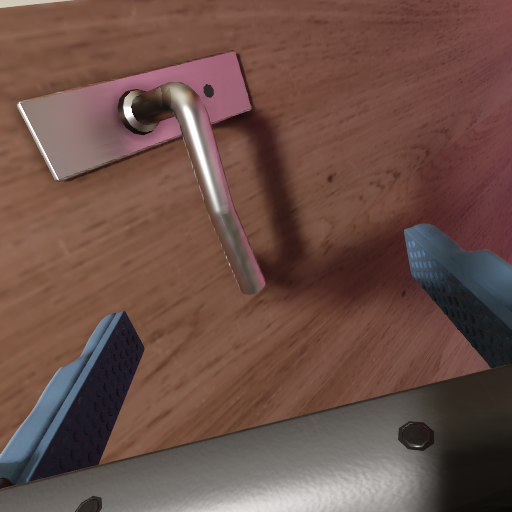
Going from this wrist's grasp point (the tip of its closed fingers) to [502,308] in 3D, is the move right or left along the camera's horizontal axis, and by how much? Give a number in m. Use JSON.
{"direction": "right", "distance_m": 0.053}

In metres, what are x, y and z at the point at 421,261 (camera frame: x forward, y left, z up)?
(0.132, -0.056, -0.002)

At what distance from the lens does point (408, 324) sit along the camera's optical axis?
505 millimetres

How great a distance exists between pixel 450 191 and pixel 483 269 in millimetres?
508

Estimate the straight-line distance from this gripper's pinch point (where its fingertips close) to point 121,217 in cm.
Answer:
12.4

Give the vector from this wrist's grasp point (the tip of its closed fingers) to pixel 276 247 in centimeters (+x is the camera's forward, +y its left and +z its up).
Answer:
(17.4, -1.3, 2.2)

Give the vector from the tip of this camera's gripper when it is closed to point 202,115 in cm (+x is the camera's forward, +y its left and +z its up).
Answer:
(3.8, 3.0, 8.3)

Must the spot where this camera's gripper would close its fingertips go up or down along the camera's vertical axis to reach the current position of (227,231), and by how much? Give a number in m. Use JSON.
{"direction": "up", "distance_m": 0.028}

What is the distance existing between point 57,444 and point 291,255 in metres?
0.259

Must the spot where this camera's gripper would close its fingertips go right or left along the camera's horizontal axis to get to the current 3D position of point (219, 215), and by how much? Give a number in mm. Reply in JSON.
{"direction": "left", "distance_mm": 23}

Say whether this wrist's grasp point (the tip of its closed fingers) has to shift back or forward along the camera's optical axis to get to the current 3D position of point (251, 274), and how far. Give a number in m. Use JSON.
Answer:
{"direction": "forward", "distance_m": 0.076}

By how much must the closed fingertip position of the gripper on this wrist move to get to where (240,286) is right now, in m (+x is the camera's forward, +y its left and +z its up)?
(0.082, 0.013, -0.004)

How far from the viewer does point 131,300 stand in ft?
0.799

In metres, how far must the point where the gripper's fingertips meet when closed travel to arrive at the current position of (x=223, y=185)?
0.075

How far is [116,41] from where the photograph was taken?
0.728 feet

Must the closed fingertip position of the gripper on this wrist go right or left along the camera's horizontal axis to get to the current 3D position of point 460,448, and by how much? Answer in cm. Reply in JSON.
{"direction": "right", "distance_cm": 2.3}

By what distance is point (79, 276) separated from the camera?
221 millimetres

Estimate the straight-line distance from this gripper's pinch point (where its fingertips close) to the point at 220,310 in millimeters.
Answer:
146

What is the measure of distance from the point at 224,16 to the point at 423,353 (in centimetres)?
48.5

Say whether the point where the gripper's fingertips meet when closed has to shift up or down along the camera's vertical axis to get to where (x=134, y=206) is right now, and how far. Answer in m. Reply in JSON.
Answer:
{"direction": "up", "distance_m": 0.045}
